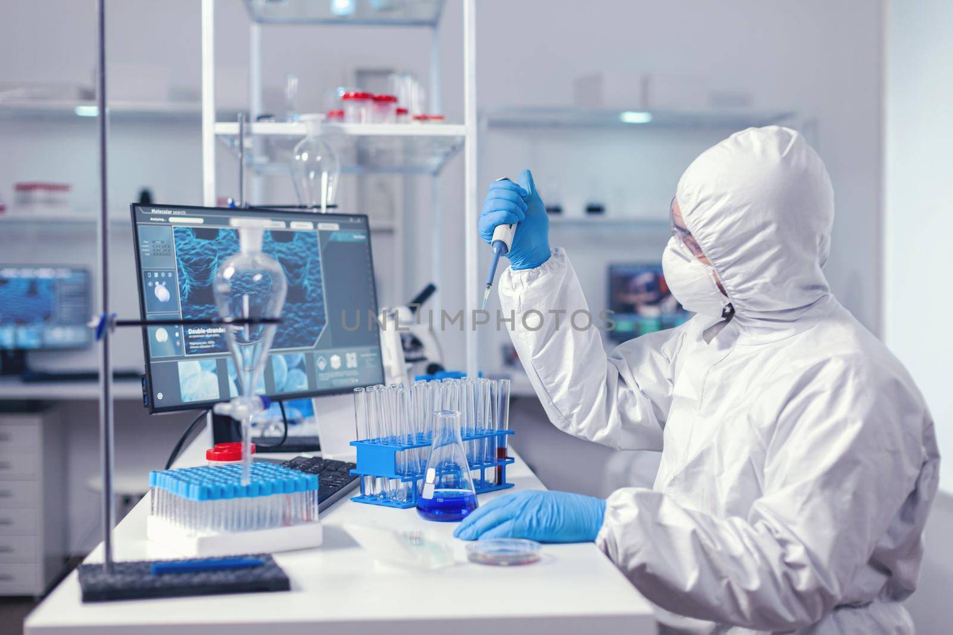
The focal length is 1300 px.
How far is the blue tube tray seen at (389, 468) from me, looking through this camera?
Approx. 1.73m
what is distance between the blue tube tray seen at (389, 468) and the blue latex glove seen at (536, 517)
Approx. 0.24m
